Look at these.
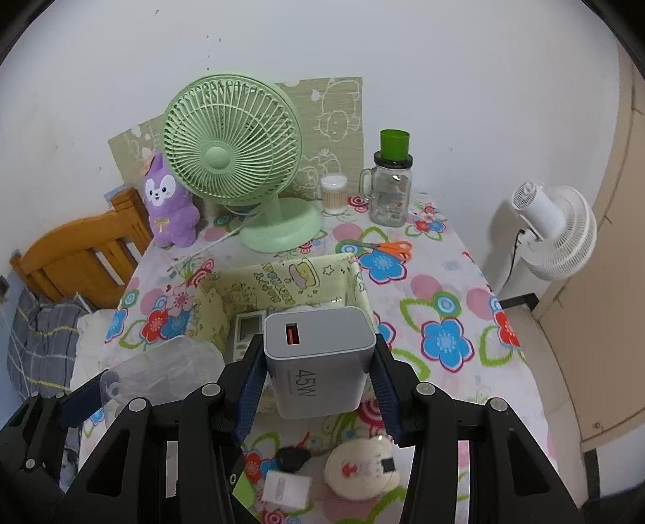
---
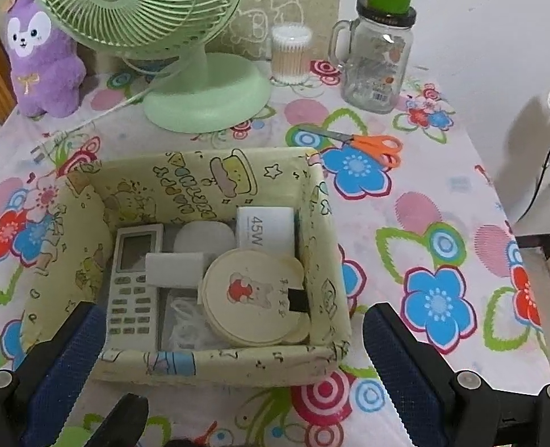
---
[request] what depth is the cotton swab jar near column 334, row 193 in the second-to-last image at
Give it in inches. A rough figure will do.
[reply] The depth is 20 inches.
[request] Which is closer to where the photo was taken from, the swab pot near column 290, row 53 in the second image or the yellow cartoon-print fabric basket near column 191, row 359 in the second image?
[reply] The yellow cartoon-print fabric basket is nearer the lens.
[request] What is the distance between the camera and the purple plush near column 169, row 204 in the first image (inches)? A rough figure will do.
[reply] I'd estimate 18 inches.
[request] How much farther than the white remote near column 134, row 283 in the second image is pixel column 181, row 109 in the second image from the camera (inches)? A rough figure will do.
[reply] Looks like 6 inches.
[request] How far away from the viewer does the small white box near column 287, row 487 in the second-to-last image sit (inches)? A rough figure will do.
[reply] Roughly 7 inches from the viewpoint.
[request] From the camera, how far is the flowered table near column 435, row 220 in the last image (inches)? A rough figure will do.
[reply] Looks like 13 inches.
